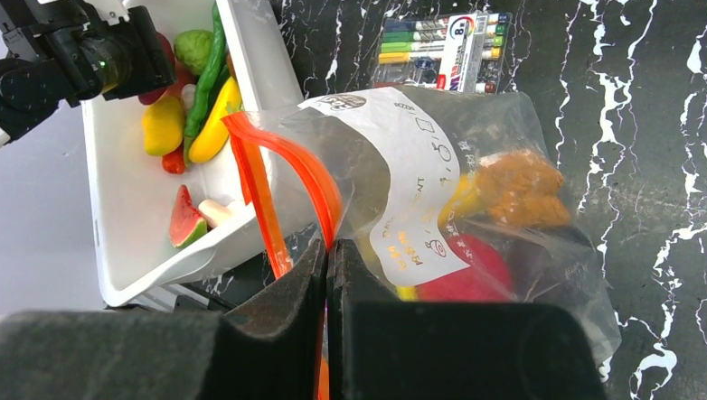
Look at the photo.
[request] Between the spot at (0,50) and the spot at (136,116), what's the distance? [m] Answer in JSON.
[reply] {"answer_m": 0.197}
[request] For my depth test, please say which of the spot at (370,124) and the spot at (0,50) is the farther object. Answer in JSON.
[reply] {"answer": "spot at (0,50)"}
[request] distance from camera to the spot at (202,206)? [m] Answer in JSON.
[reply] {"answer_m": 0.517}
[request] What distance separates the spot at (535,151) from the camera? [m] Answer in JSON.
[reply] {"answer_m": 0.352}
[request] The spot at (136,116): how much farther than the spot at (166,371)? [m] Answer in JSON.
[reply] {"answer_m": 0.584}
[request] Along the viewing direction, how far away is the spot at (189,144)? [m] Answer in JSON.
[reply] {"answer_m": 0.607}
